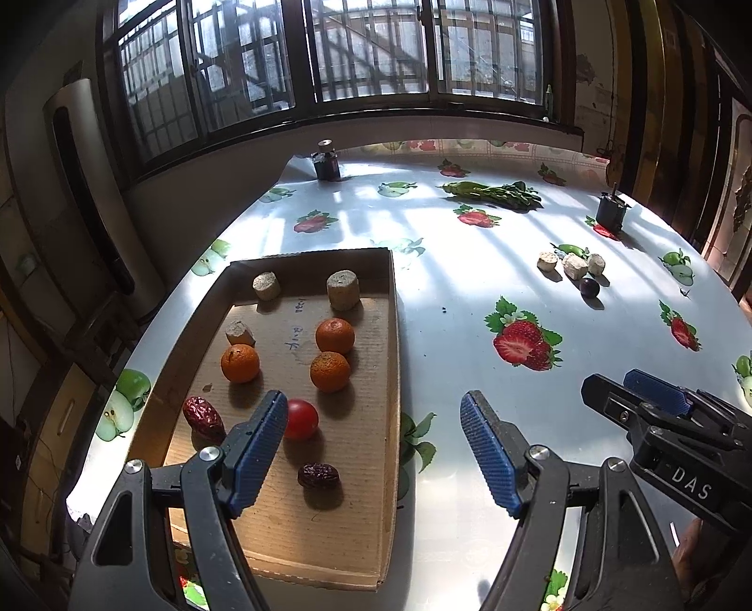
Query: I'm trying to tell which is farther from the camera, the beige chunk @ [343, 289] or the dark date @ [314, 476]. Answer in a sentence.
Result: The farther one is the beige chunk.
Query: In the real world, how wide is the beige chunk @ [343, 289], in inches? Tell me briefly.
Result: Best guess: 1.2in.
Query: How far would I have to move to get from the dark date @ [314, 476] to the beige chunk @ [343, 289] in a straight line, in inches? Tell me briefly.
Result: Roughly 6.7in in a straight line.
